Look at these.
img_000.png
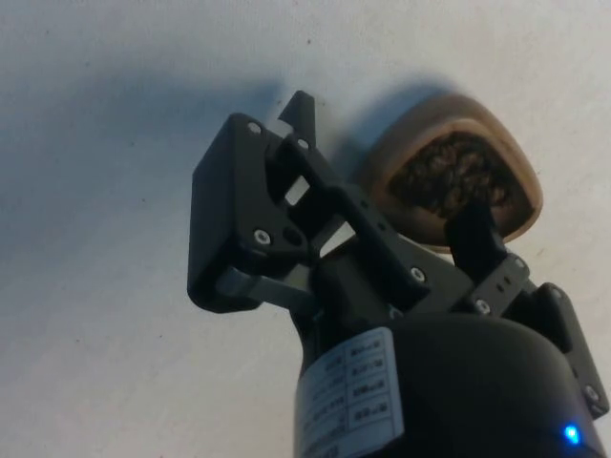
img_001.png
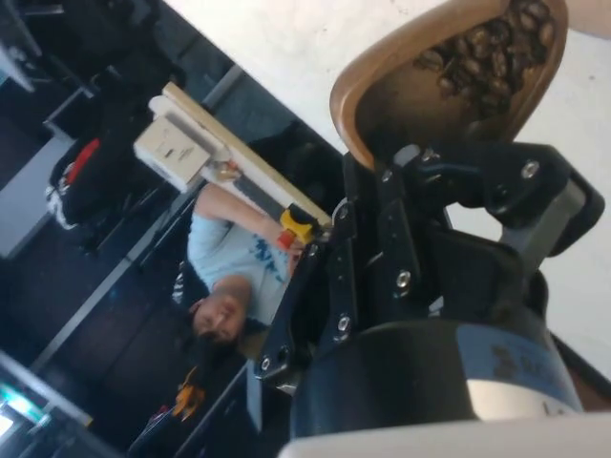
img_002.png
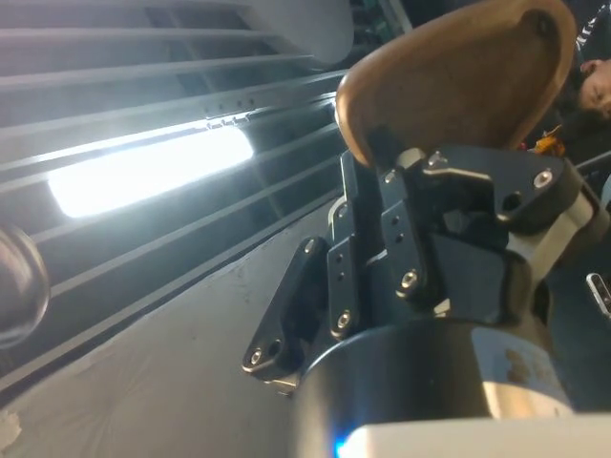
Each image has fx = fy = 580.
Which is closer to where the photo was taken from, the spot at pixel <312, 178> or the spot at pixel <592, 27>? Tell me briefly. Closer: the spot at pixel <592, 27>
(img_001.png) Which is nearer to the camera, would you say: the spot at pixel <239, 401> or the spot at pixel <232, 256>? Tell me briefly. Looks like the spot at pixel <232, 256>.
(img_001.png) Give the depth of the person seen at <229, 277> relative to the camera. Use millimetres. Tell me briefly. Approximately 1984 mm.
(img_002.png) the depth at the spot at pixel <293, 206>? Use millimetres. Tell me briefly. The spot at pixel <293, 206> sits about 2891 mm away.
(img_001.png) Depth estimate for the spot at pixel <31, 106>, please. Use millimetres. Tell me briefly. The depth is 4057 mm.
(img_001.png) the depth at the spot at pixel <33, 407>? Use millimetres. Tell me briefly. Approximately 3965 mm.
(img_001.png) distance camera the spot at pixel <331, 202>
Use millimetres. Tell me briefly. The spot at pixel <331, 202> sits about 1618 mm away.
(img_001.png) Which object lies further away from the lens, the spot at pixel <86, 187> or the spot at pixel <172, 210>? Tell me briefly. The spot at pixel <172, 210> is deeper.
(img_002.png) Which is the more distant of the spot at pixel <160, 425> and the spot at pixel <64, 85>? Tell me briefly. The spot at pixel <64, 85> is the more distant one.
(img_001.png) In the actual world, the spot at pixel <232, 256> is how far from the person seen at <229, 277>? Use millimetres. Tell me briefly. Close to 73 mm.
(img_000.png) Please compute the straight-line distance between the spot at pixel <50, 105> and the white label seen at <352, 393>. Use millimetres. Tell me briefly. It's about 182 mm.
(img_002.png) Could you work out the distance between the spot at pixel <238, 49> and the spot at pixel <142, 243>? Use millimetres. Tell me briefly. It comes to 1484 mm.
